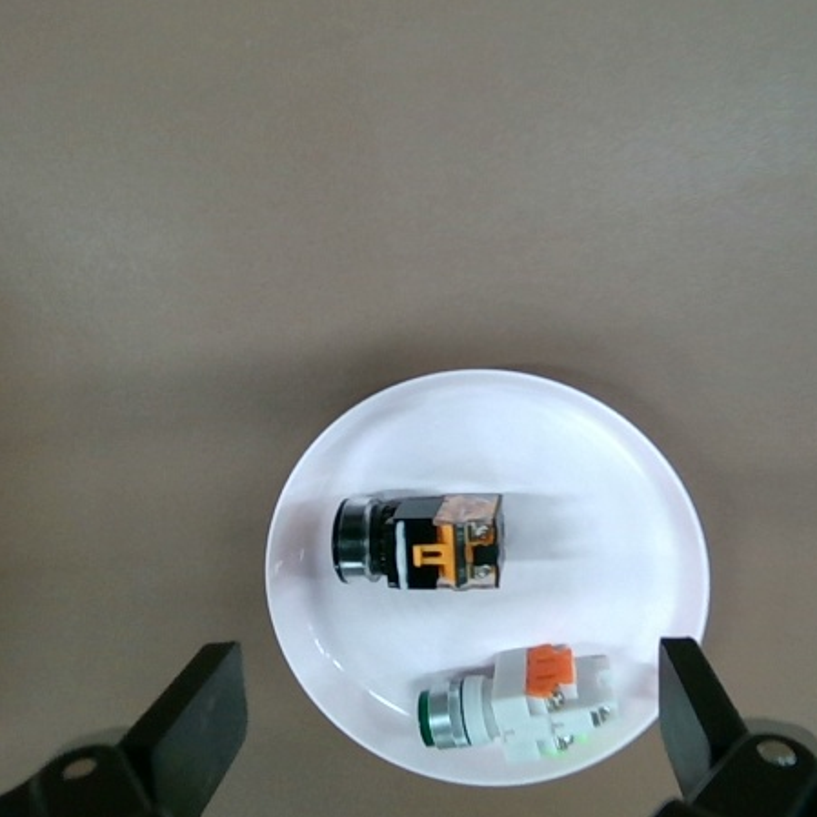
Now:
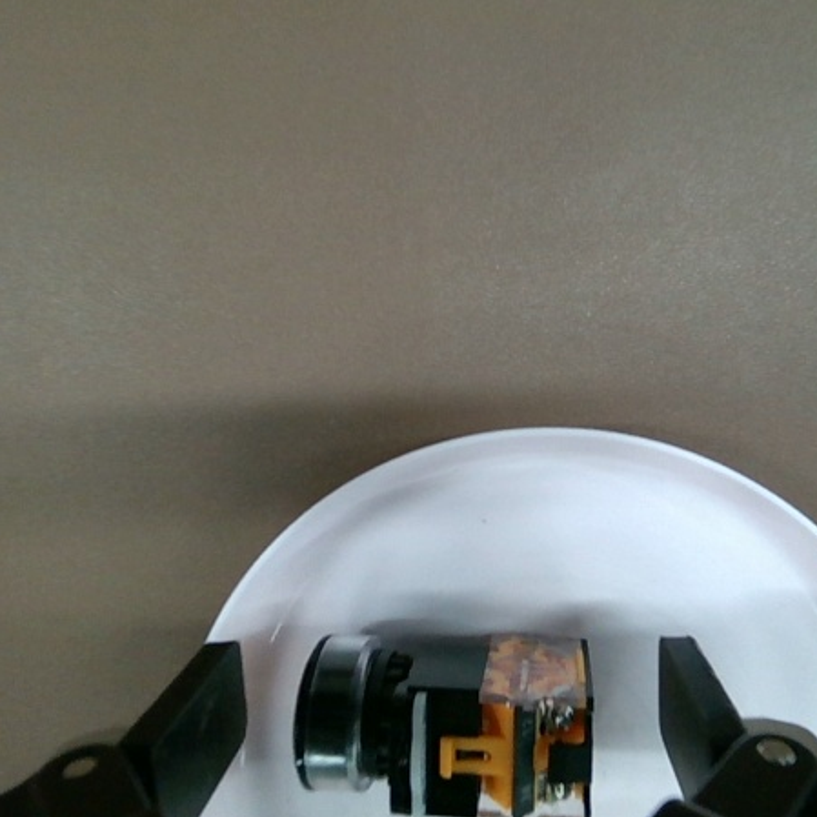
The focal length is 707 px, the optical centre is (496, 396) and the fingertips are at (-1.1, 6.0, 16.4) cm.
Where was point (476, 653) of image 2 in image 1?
[434, 501]
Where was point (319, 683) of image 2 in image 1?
[343, 524]
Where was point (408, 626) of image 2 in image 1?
[396, 492]
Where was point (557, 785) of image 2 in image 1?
[480, 568]
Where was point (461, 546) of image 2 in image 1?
[424, 442]
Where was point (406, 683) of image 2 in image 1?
[392, 517]
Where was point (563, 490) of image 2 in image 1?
[484, 406]
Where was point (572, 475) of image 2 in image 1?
[489, 397]
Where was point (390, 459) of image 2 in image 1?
[377, 392]
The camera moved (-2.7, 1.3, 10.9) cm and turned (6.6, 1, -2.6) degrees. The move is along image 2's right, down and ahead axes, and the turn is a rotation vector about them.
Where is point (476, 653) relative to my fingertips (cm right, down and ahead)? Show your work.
Same point in image 1: (434, 501)
Lens distortion: small
Corrected for the turn = (434, 501) rotated by (-6.6, -1, 2.6) degrees = (413, 583)
Disparity in y = 583 - 653 = -70 px
Pixels from centre = 583 - 396 = 187 px
Depth = (focal length × move down - pixels from centre × move ahead) / disparity = (707 × 1.3 - 187 × 10.9) / (-70) = (919.1 - 2038.3) / (-70) = -1119.2 / (-70) = 16.0 cm
Right of the camera = (x - centre x) × depth / focal length = (476 - 496) × 16.0 / 707 = -0.5 cm
Down from the camera = (y - centre y) × depth / focal length = (653 - 396) × 16.0 / 707 = 5.8 cm
From the fingertips = (right, down, depth) - fingertips = (-0.5, 5.8, 16.0) - (-1.1, 6.0, 16.4) = (0.6, -0.2, -0.4) cm
Is that point where the fingertips would close? yes
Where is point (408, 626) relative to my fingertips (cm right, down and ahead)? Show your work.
Same point in image 1: (396, 492)
Lens distortion: small
Corrected for the turn = (396, 492) rotated by (-6.6, -1, 2.6) degrees = (375, 572)
Disparity in y = 572 - 626 = -54 px
Pixels from centre = 572 - 396 = 176 px
Depth = (focal length × move down - pixels from centre × move ahead) / disparity = (707 × 1.3 - 176 × 10.9) / (-54) = (919.1 - 1918.4) / (-54) = -999.3 / (-54) = 18.5 cm
Right of the camera = (x - centre x) × depth / focal length = (408 - 496) × 18.5 / 707 = -2.3 cm
Down from the camera = (y - centre y) × depth / focal length = (626 - 396) × 18.5 / 707 = 6.0 cm
From the fingertips = (right, down, depth) - fingertips = (-2.3, 6.0, 18.5) - (-1.1, 6.0, 16.4) = (-1.2, 0.0, 2.1) cm
Is that point where the fingertips would close? no
